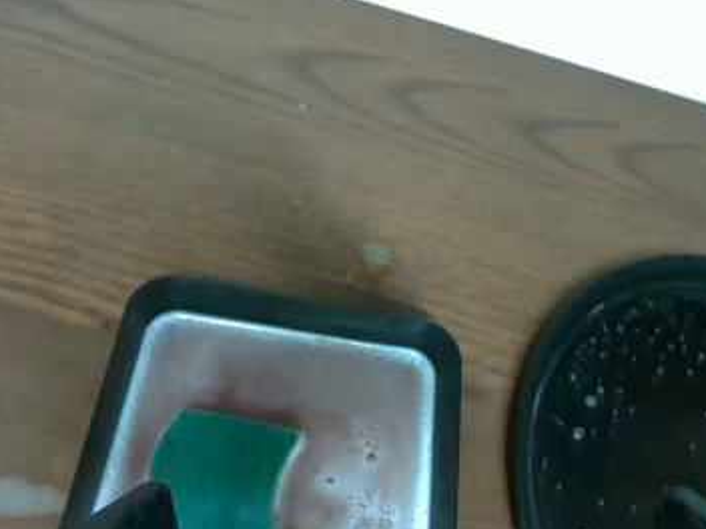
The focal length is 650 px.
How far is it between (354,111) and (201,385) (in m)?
0.25

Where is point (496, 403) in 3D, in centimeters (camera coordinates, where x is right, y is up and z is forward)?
(9.2, -9.0, 40.9)

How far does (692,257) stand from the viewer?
480 millimetres

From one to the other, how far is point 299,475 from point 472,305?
167 mm

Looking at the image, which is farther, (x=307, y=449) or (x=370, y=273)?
(x=370, y=273)

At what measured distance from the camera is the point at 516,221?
1.611 feet

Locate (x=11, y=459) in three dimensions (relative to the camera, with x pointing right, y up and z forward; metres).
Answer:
(-0.174, -0.100, 0.346)

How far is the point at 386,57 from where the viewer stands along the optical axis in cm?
55.6

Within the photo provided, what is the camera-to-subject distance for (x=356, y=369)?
1.293 feet

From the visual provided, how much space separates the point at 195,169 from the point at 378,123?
14.6cm

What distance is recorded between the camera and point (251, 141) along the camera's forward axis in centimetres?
48.3

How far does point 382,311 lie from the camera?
0.43 metres

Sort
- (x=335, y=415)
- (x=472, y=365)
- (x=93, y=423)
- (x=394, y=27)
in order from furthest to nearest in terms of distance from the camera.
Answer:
(x=394, y=27) > (x=472, y=365) > (x=335, y=415) > (x=93, y=423)

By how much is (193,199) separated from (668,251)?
0.37 m

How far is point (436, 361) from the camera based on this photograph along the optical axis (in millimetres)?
398

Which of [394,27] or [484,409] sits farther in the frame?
[394,27]

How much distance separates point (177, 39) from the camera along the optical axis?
521 millimetres

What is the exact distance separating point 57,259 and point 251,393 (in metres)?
0.14

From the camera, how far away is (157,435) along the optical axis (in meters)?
0.36

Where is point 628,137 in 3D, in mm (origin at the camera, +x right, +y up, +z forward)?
(246, 114, 565)

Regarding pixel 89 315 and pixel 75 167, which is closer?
pixel 89 315

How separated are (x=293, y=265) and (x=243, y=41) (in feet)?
0.68

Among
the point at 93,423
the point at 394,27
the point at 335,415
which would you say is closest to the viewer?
the point at 93,423
